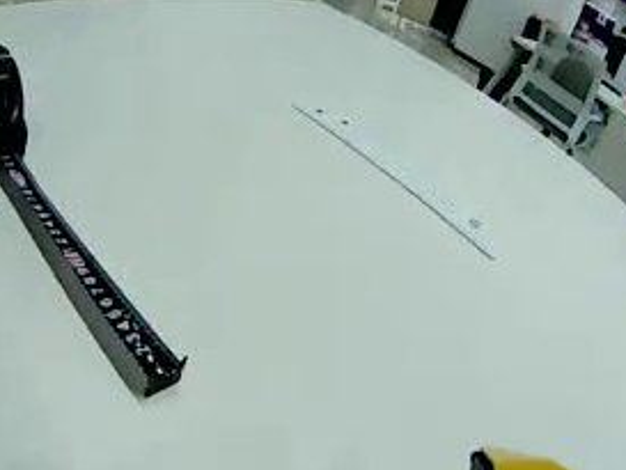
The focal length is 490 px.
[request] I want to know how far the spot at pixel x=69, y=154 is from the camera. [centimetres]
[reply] 37.6cm
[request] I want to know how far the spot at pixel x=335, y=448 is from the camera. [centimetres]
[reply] 27.3cm
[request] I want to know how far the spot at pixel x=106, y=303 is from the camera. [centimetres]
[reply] 26.6cm
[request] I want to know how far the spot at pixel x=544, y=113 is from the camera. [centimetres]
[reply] 252.2cm
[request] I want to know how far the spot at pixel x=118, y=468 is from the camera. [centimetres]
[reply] 21.1cm
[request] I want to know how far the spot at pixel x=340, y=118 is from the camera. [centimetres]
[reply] 62.9cm
